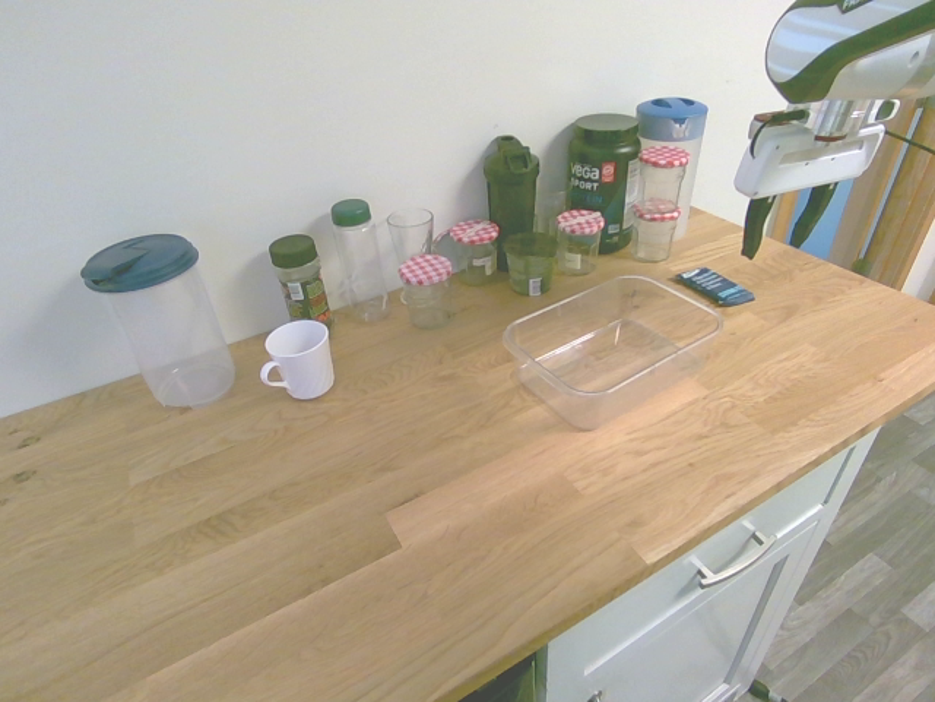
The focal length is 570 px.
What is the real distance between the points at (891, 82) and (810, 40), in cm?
9.7
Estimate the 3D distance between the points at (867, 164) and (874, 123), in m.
0.076
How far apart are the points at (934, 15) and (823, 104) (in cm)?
23.8
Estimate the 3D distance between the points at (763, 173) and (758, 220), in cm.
8.2
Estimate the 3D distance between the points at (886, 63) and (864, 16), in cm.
8.4
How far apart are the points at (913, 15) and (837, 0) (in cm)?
8.3
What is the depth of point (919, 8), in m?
0.428
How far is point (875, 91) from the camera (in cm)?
55.8
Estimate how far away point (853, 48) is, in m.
0.490
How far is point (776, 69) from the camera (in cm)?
56.8
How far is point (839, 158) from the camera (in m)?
0.719
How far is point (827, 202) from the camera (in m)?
0.770
